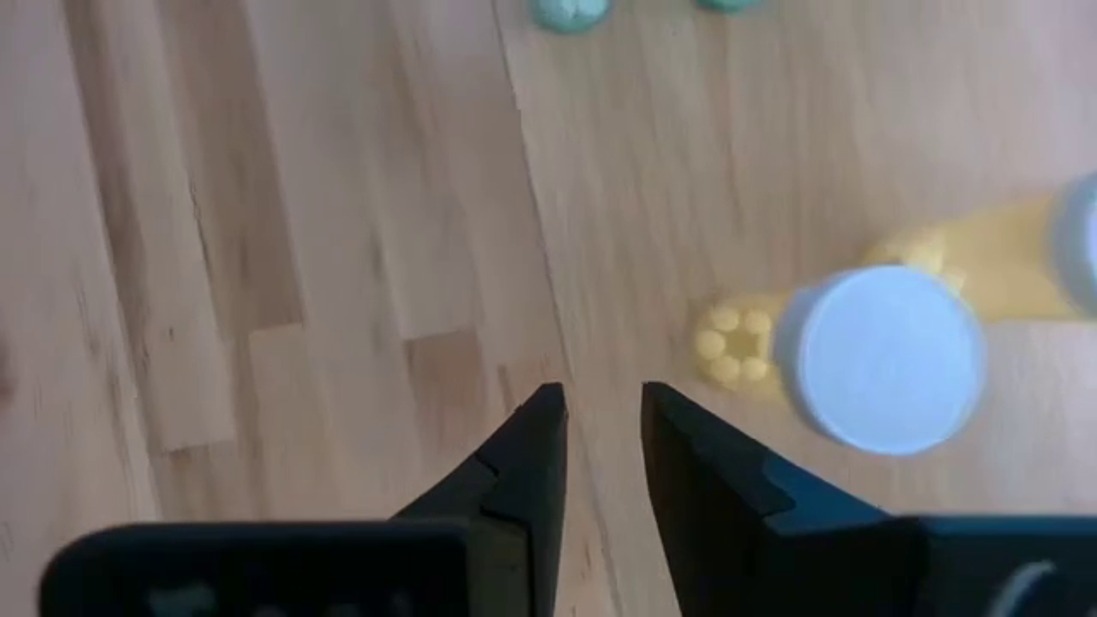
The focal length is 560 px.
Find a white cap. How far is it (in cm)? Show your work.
Position in the image: (878, 343)
Edges: (777, 360), (984, 360)
Apparent span = 984 - 777 = 207 px
Real span ~ 2.7 cm
Depth = focal length * real span / apparent span = 560 * 2.7 / 207 = 7.3 cm
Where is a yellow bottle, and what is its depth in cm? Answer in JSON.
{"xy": [1012, 256], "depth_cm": 9.7}
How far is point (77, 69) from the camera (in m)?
0.274
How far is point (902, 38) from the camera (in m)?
0.142
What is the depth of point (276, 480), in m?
0.274
